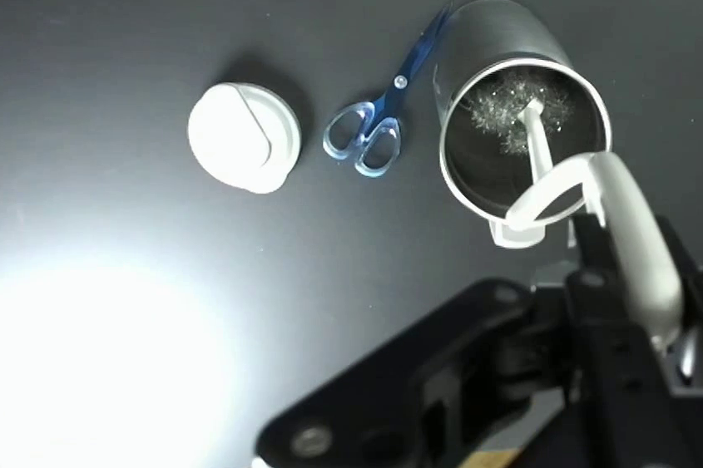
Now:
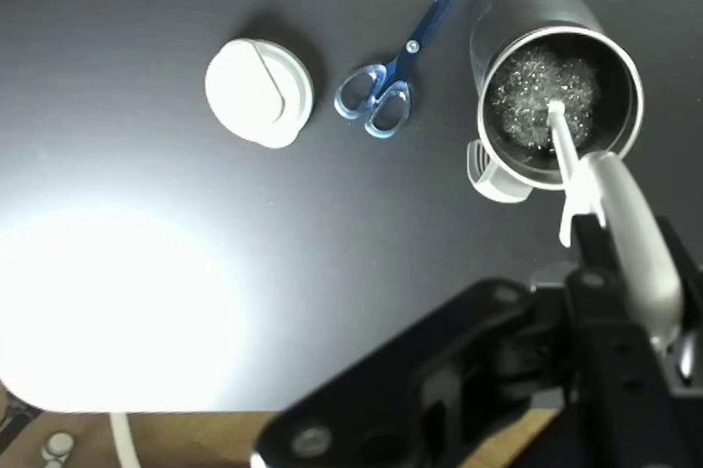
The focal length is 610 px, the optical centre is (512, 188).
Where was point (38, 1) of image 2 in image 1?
[13, 56]
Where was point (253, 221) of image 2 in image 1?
[243, 269]
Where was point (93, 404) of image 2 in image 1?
out of view
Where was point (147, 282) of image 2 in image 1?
[134, 339]
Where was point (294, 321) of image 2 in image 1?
[289, 371]
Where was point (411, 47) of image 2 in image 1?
[399, 83]
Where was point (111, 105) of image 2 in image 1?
[91, 159]
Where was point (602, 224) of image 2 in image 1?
on the gripper
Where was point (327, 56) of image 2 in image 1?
[313, 96]
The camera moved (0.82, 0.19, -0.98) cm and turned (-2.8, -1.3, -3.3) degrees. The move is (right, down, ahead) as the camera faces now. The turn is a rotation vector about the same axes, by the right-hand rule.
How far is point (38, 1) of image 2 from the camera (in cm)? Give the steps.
Match in image 1: (13, 56)
Lens distortion: small
With the camera's turn undone = (13, 56) rotated by (2.8, 1.3, 3.3) degrees = (39, -1)
Disparity in y = -1 - 1 = -2 px, too small to triangulate
Depth ≈ 48.7 cm
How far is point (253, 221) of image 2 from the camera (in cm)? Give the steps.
Match in image 1: (243, 269)
Lens distortion: small
With the camera's turn undone = (243, 269) rotated by (2.8, 1.3, 3.3) degrees = (257, 223)
Disparity in x = 257 - 253 = 4 px, too small to triangulate
Depth ≈ 58.2 cm
